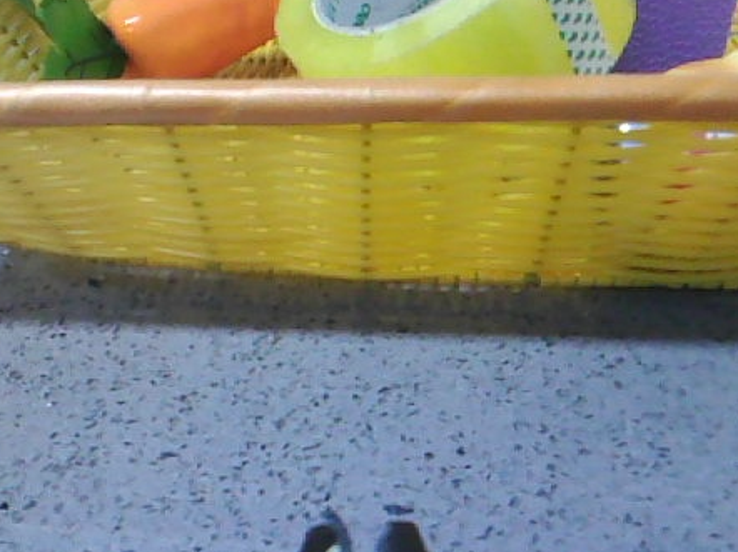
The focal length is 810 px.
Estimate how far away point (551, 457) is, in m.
0.19
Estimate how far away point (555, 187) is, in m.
0.20
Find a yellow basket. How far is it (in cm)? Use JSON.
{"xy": [364, 194], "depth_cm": 20.3}
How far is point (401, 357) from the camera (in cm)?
21.9
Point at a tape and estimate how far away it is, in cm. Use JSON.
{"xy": [449, 20], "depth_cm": 23.2}
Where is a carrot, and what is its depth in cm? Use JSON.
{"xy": [199, 20], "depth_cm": 33.1}
